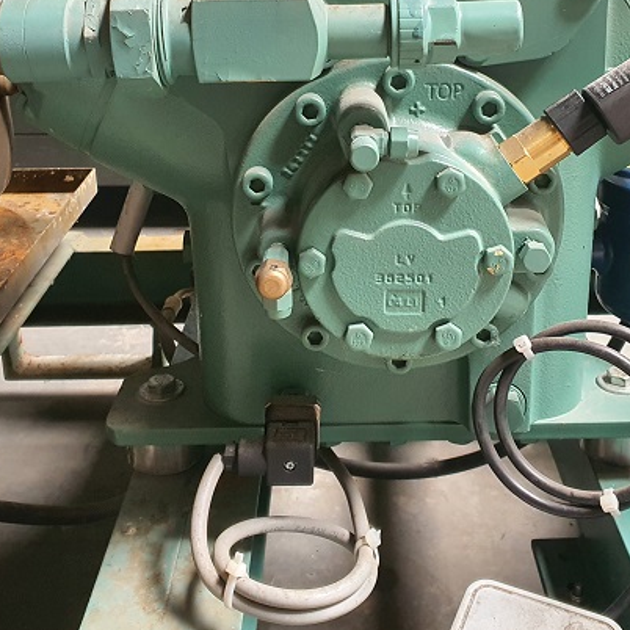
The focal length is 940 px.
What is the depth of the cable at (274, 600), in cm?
54.6
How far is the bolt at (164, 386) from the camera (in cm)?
62.8
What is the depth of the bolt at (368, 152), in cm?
46.7
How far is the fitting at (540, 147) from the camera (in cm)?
48.5
